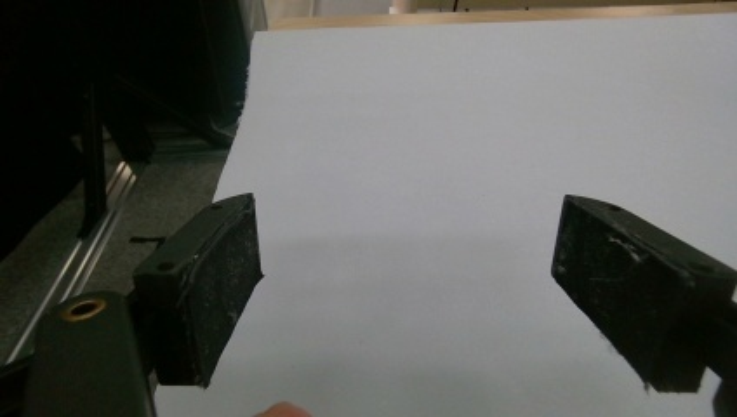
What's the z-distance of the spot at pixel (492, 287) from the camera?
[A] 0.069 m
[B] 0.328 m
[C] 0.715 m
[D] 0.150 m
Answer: [D]
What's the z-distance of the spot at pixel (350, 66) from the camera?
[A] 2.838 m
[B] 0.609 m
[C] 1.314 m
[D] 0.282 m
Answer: [D]
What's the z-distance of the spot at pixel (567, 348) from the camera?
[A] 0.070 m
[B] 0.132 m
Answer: [B]
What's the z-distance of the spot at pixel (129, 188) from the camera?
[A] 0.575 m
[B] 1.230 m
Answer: [B]
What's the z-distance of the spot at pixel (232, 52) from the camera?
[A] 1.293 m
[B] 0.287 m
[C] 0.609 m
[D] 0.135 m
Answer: [A]
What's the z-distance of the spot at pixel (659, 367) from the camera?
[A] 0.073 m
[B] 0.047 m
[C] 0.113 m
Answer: [A]
